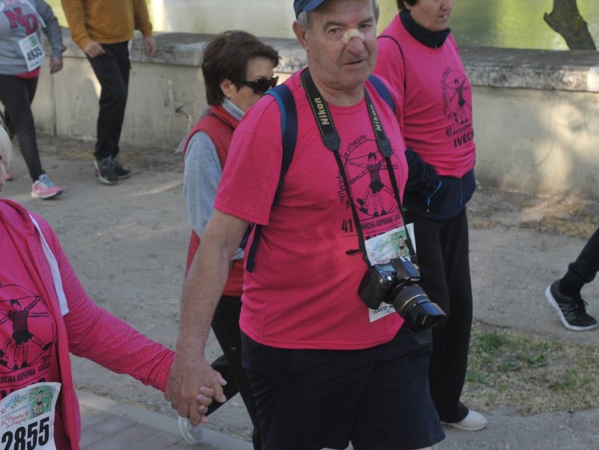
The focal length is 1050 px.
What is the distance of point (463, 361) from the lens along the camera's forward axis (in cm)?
429

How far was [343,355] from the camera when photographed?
3.00 m

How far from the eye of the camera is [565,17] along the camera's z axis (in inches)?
408

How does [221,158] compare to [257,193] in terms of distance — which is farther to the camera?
[221,158]

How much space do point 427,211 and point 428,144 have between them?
0.90ft

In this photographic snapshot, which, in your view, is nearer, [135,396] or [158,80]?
[135,396]

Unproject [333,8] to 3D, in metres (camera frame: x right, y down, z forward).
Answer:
(0.10, -0.61, 2.99)

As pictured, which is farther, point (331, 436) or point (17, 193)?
point (17, 193)

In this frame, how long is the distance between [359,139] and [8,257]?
103 cm

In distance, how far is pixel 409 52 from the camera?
155 inches

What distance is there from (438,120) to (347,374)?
1351 millimetres

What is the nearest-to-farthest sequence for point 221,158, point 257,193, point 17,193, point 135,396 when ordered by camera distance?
point 257,193, point 221,158, point 135,396, point 17,193

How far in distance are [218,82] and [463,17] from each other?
71.5 feet

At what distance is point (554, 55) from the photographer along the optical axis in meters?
8.03

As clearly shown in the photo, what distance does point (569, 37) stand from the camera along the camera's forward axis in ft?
33.9

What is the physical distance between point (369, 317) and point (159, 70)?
23.6 feet

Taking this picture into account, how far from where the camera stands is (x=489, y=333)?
5.45 m

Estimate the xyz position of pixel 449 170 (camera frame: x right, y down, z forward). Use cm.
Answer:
(57, -21, 404)

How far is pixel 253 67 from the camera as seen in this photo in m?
3.82

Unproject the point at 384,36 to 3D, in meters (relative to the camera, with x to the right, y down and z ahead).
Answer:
(0.32, -0.71, 4.00)

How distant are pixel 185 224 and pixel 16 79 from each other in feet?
6.27

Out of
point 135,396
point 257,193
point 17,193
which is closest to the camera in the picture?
point 257,193

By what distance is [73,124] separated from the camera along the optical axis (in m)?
10.7
